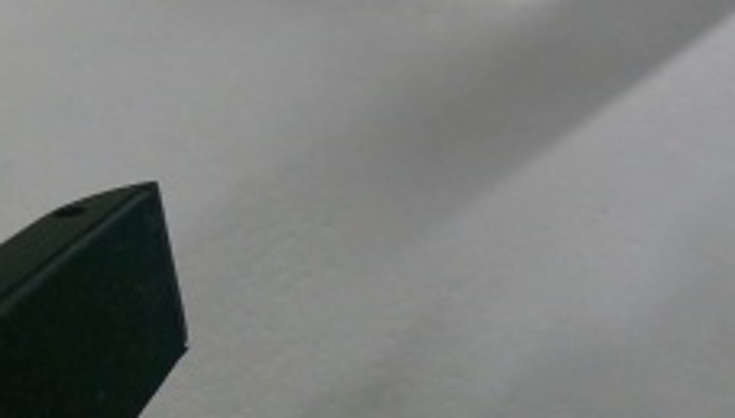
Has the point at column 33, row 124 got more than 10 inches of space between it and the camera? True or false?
False.
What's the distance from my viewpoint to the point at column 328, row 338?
Close to 13.6 centimeters.
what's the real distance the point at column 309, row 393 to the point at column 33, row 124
About 9.7 centimeters apart.
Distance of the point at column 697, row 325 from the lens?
I'd estimate 12.5 centimeters.
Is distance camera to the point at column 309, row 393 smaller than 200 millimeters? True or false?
True.
